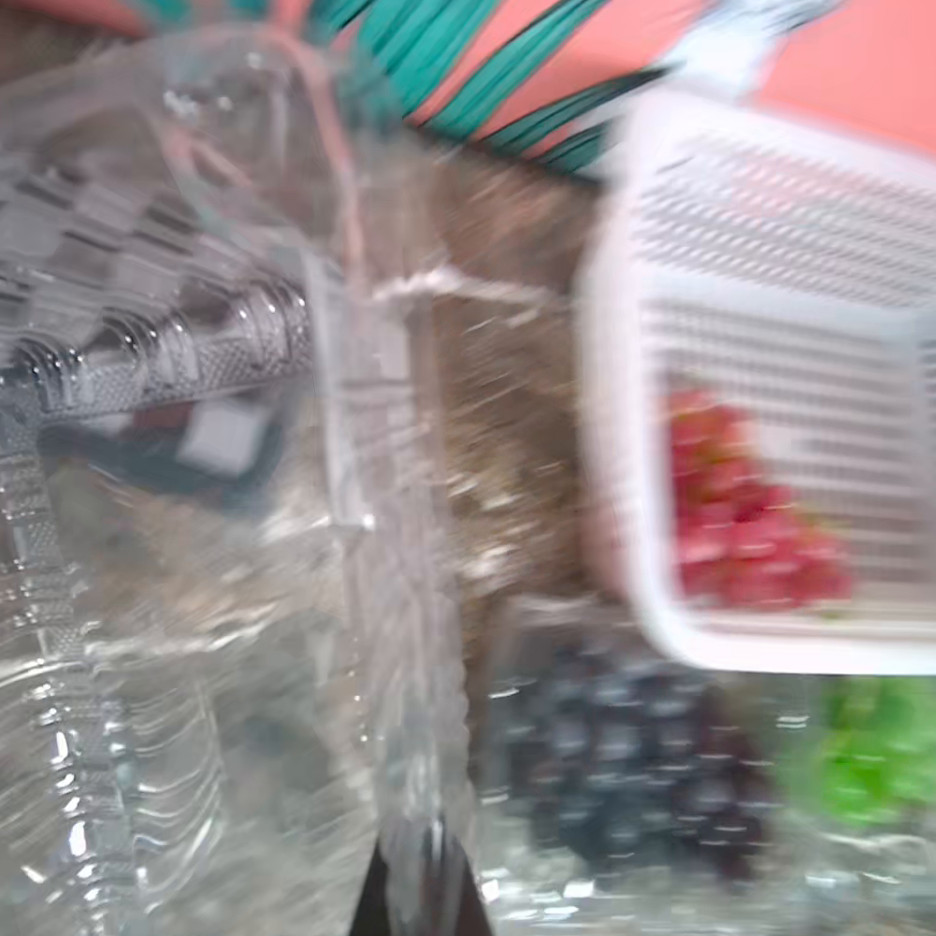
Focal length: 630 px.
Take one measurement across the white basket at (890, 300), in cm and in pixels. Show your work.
Physical span: about 27.6 cm
Edge pixels: (887, 148), (887, 673)
Span in pixels = 673 - 148 = 525 px
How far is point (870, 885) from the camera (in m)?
0.387
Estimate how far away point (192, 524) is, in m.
0.319
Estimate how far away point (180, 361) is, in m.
0.300
